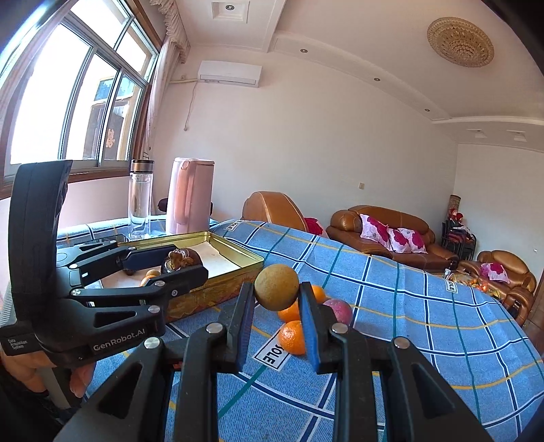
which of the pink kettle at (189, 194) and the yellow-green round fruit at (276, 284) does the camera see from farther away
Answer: It would be the pink kettle.
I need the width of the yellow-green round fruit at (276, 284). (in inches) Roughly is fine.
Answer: Something like 1 in.
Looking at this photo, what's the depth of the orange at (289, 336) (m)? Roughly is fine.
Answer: I'd estimate 0.23 m.
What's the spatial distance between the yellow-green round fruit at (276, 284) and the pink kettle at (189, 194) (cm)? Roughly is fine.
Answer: Somewhere around 47 cm.
